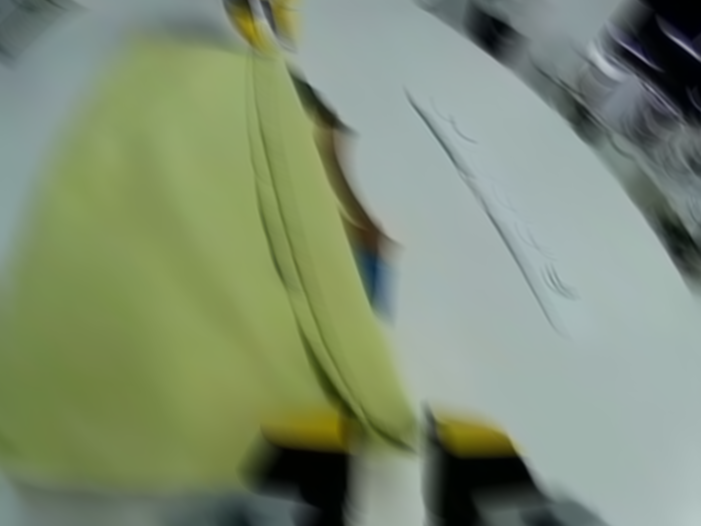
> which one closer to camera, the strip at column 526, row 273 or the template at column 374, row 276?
template
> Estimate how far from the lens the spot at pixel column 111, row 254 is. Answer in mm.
131
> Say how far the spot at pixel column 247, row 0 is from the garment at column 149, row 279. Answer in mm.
309
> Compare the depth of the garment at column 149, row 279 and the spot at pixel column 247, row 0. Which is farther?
spot at pixel column 247, row 0
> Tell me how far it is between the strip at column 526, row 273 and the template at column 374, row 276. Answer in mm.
140
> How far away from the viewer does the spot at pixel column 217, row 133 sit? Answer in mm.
203
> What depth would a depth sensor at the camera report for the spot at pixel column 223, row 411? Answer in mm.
113
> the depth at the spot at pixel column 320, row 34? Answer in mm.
410
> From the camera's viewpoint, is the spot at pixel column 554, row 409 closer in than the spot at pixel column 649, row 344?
Yes.
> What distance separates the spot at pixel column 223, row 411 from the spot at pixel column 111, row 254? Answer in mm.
91
